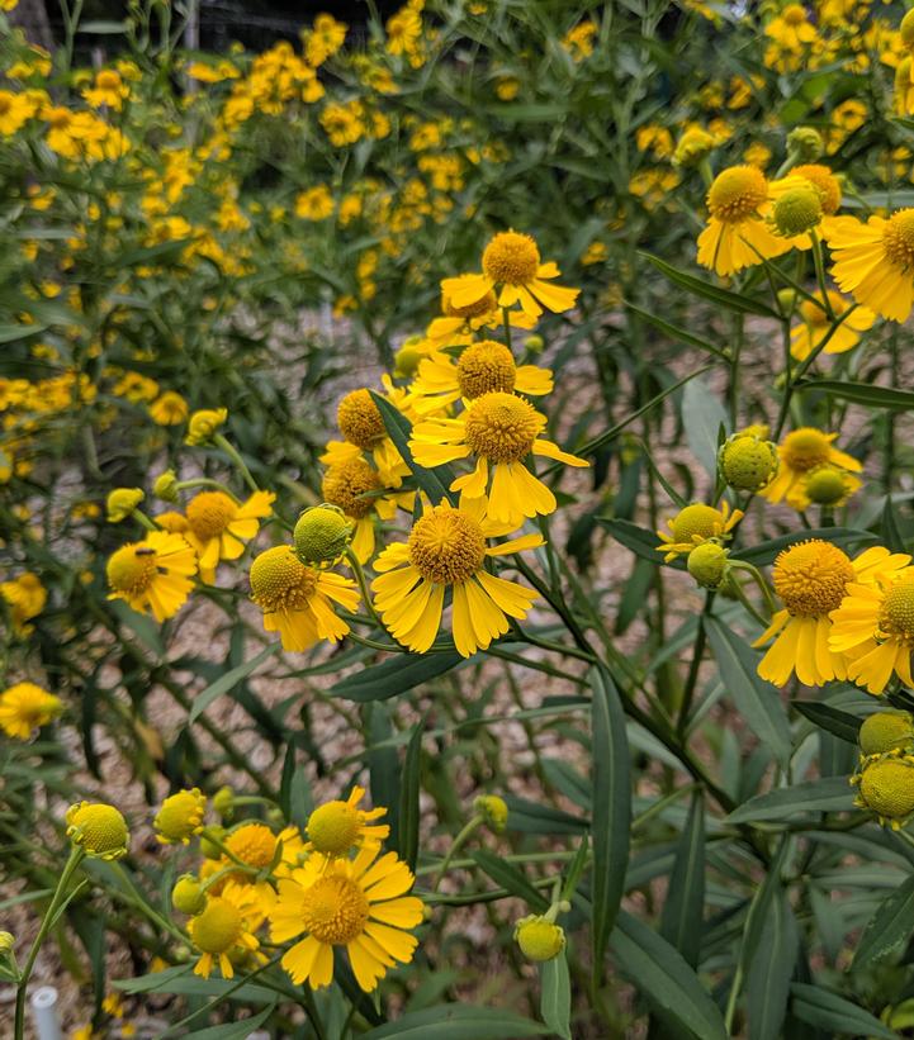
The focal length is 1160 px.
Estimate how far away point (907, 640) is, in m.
0.20
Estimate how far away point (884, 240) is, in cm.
23.6
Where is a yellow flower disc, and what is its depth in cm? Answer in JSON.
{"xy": [446, 546], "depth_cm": 21.9}
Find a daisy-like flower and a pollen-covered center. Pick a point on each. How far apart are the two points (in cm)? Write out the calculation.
Daisy-like flower: pixel (495, 451), depth ~ 22.7 cm
Pollen-covered center: pixel (811, 578), depth ~ 22.4 cm
Difference across the image ~ 6.6 cm
Depth difference = 22.7 - 22.4 = 0.3 cm
Distance = sqrt(difference across the image**2 + depth difference**2) = sqrt(6.6**2 + 0.3**2) = 6.6 cm
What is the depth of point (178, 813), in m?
0.26
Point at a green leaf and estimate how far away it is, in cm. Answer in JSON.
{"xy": [607, 811], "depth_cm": 24.3}
